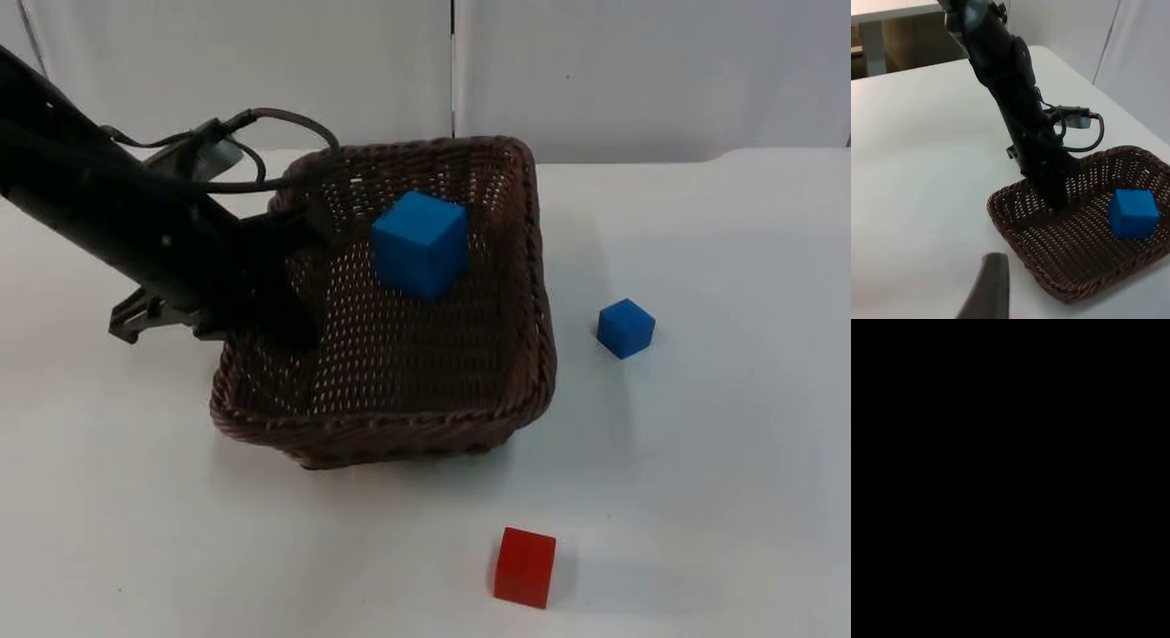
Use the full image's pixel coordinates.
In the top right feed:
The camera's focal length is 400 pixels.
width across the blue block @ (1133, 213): 79mm
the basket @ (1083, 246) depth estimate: 612mm
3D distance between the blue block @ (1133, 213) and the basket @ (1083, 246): 88mm
